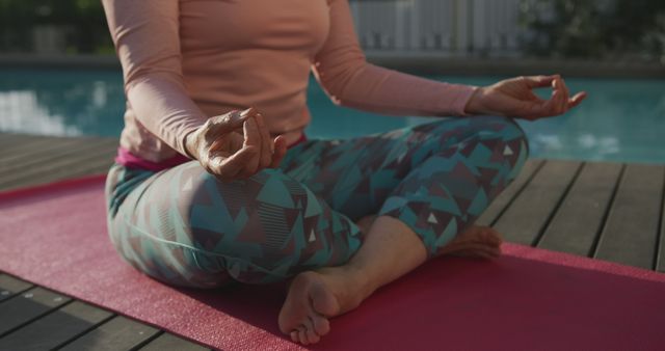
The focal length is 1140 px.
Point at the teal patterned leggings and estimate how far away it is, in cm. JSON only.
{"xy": [309, 200], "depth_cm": 173.3}
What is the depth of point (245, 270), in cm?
172.3
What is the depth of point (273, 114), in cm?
200.5
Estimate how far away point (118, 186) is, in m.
1.982
